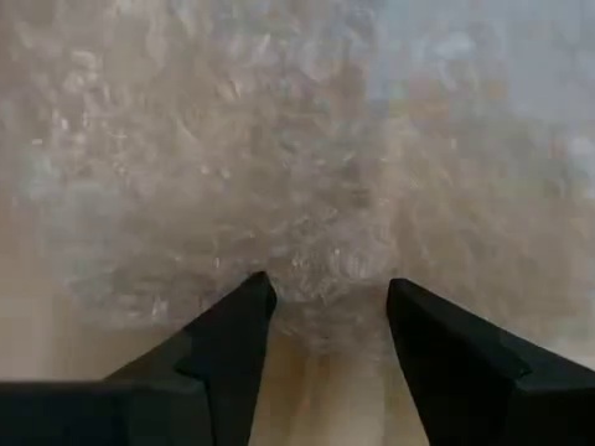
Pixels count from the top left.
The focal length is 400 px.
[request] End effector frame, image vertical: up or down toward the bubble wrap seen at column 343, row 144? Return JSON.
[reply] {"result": "up"}
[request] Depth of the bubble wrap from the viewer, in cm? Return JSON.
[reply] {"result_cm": 8.8}
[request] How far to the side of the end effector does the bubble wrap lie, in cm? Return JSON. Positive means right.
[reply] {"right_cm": 0.1}
